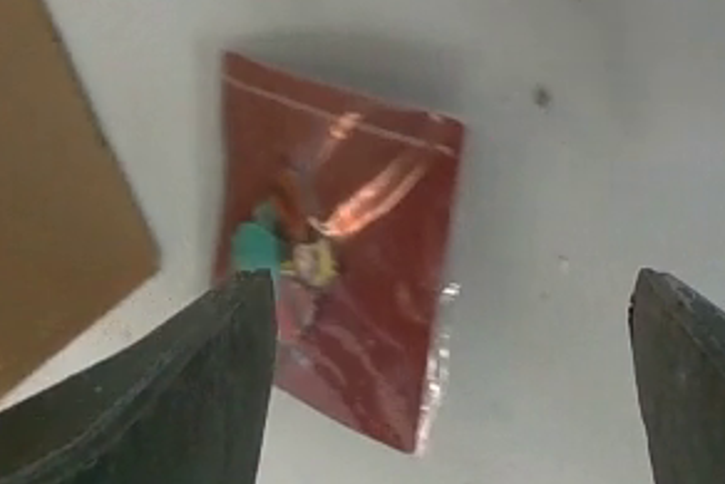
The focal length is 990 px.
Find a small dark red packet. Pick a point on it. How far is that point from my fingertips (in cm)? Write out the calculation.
Where the fingertips would meet: at (451, 288), depth ≈ 14.9 cm
Small dark red packet: at (341, 179), depth ≈ 19.2 cm
Forward = object depth - fingertip depth = 19.2 - 14.9 = 4.3 cm
Right of the fingertips ≈ -2.2 cm
Down from the fingertips ≈ -1.6 cm
Total distance = √(forward² + right² + down²) = √(4.3² + (-2.2)² + (-1.6)²) = 5.1 cm
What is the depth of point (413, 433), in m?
0.193
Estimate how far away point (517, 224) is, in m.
0.192
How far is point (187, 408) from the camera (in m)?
0.107
